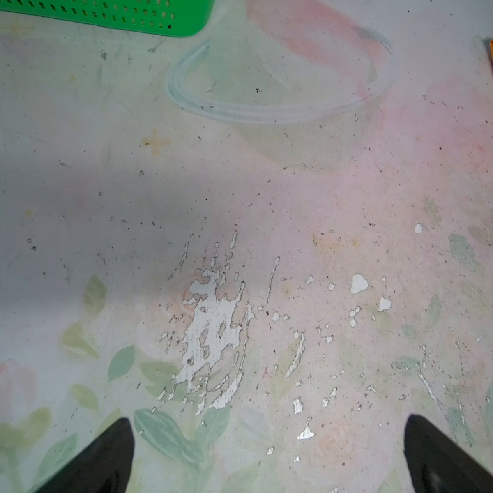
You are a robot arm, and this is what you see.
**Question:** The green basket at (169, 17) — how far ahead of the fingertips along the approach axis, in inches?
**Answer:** 9.5in

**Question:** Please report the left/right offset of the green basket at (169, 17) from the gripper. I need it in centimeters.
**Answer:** 8.1cm to the left

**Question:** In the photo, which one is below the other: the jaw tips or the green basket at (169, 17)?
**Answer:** the jaw tips

